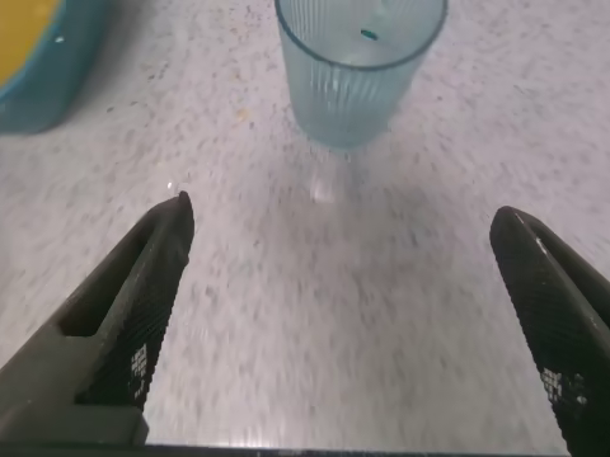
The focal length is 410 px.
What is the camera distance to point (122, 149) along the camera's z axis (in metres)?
0.29

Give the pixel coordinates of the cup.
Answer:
[362, 64]

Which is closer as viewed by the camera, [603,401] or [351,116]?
[603,401]

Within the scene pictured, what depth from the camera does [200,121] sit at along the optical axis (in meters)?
0.30

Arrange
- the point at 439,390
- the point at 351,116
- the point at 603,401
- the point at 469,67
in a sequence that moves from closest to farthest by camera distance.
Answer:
1. the point at 603,401
2. the point at 351,116
3. the point at 439,390
4. the point at 469,67

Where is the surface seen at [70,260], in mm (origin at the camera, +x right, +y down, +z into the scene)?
(-157, 22, 276)

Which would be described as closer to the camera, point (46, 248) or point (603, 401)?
point (603, 401)

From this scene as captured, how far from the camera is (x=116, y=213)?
11.17 inches

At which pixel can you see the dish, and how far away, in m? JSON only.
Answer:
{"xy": [43, 94], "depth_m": 0.251}

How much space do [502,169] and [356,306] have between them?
5.70 inches

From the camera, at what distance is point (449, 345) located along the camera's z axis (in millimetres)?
266

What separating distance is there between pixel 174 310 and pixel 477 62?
285 mm

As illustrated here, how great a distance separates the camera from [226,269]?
276 millimetres

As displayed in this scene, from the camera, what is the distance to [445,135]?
30.0 centimetres

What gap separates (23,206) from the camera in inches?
11.18

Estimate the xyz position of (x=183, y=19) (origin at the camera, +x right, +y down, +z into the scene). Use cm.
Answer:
(-9.4, -16.2, 32.0)

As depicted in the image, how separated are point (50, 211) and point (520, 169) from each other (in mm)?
332

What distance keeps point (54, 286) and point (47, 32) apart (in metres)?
0.15

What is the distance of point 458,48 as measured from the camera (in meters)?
0.32
